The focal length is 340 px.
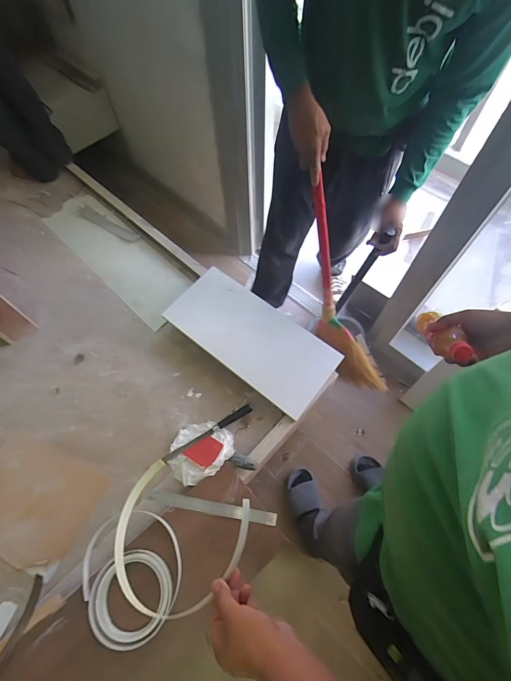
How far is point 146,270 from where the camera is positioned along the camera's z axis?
4.105 ft

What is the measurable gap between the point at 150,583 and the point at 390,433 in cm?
96.0

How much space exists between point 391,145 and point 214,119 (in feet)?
2.075

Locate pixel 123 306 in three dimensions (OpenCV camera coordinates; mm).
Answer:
(-468, -122, 1194)

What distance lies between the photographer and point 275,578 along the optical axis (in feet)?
3.662

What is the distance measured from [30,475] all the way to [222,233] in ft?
4.309

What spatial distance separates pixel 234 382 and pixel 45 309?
72.6cm

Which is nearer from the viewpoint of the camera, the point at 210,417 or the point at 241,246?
the point at 210,417

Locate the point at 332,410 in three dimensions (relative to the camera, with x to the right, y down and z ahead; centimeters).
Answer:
(30.6, 28.2, 134.1)

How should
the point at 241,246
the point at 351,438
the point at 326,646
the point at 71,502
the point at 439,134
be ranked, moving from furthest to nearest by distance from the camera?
1. the point at 241,246
2. the point at 351,438
3. the point at 326,646
4. the point at 71,502
5. the point at 439,134

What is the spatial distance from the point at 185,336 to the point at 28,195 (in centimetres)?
104.5

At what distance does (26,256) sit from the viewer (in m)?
1.298

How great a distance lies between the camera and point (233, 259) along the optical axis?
1695mm

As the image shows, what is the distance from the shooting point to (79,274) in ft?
4.121

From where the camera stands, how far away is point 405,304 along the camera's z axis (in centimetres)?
116.5

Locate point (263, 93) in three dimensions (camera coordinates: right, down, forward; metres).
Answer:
(0.027, -0.795, 1.078)

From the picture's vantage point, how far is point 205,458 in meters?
0.907

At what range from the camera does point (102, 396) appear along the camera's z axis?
40.72 inches

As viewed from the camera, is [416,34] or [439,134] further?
[439,134]

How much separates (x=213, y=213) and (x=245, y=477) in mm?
1276

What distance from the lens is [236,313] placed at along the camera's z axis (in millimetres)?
1074

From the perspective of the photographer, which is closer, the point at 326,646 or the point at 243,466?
the point at 243,466

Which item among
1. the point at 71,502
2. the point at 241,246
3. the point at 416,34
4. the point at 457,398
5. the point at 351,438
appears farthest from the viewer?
the point at 241,246
